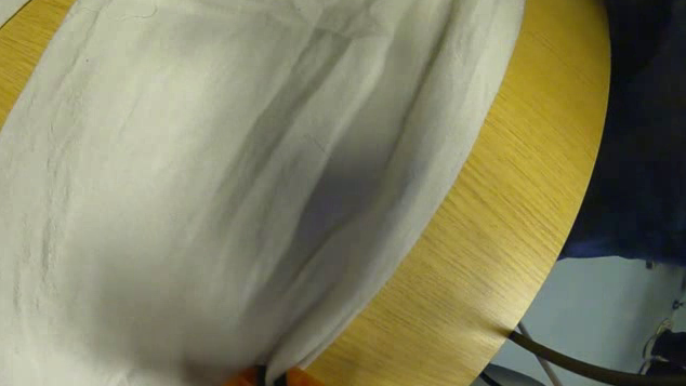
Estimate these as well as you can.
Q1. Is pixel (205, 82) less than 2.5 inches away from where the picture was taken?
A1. nope

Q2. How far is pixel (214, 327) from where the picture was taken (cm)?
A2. about 12.4 centimetres

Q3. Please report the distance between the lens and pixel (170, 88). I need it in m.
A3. about 0.116 metres

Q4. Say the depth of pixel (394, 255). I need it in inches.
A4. about 5.4 inches

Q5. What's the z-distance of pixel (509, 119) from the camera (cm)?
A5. about 15.2 centimetres

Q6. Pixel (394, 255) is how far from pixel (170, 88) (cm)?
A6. about 11.7 centimetres

